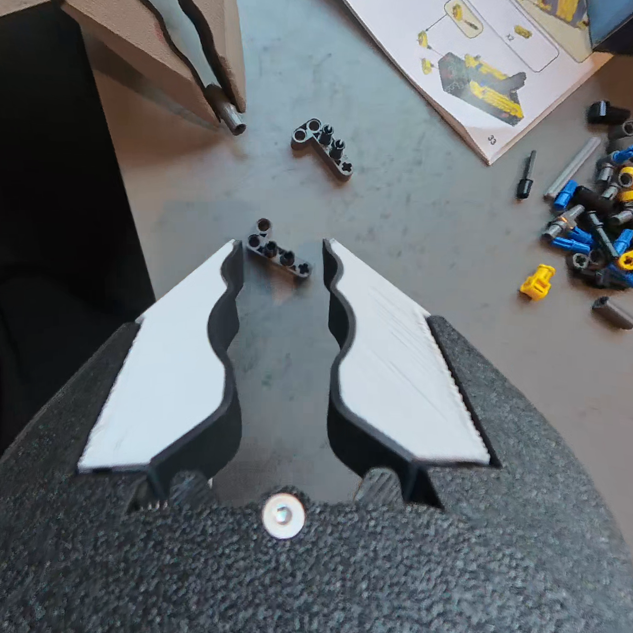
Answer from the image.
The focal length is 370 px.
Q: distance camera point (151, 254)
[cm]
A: It's about 15.3 cm away.
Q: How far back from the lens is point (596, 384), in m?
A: Close to 0.180 m.
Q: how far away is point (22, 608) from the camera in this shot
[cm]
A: Somewhere near 4.4 cm.
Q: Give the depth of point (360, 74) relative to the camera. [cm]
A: 16.9 cm from the camera.
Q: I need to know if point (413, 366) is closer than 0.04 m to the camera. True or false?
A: false
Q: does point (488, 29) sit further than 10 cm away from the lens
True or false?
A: true
